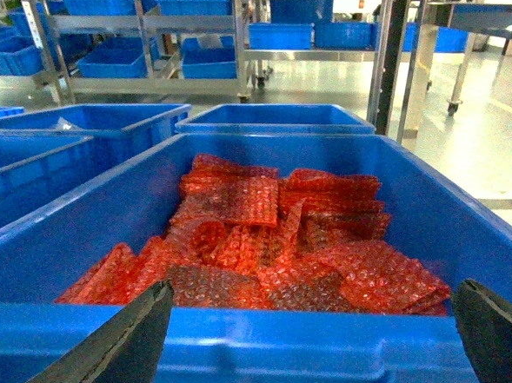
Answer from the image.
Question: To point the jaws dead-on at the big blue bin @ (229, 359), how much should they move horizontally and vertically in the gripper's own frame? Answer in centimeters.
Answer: 3.0 centimeters left / 5.6 centimeters down

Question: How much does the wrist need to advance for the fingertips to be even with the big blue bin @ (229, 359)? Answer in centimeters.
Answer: 1.8 centimeters

